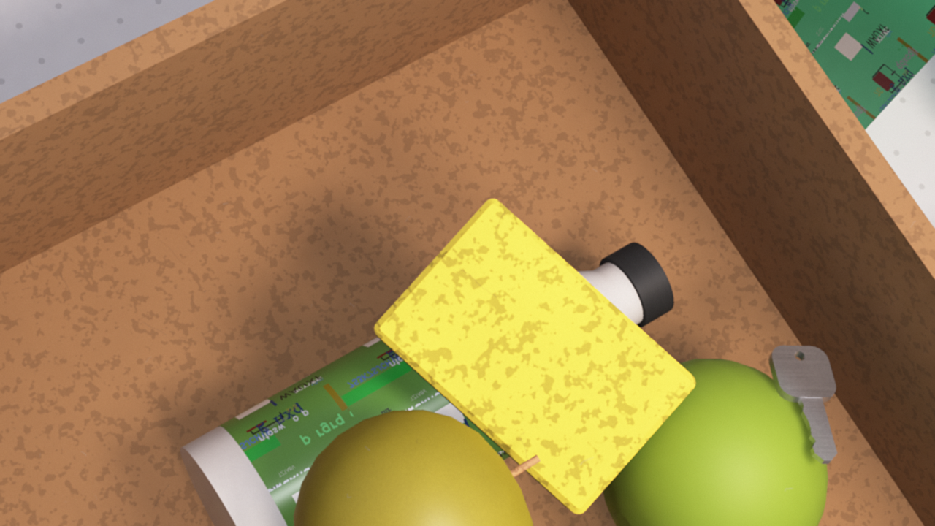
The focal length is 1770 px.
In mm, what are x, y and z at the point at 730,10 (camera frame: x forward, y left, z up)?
(628, -93, 90)

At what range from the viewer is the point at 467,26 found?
0.72 meters

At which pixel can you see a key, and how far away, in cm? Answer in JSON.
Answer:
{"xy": [807, 391], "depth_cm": 62.2}

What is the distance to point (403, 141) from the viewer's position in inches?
27.98

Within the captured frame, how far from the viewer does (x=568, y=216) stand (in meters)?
0.71

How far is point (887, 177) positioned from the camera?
1.988 ft

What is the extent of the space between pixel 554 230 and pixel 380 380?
0.13 m

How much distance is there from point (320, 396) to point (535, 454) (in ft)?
0.26

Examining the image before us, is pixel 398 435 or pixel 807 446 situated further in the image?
pixel 807 446

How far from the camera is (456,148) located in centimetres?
71.3

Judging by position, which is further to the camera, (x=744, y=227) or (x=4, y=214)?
(x=744, y=227)

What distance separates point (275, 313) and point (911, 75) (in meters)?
0.26

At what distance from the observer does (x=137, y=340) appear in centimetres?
66.8

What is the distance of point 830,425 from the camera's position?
699 millimetres

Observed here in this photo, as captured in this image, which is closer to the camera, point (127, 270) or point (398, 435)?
point (398, 435)

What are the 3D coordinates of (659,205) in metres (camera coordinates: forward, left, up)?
(0.718, -0.078, 0.023)

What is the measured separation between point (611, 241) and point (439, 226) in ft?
0.23

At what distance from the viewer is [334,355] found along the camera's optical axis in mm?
678
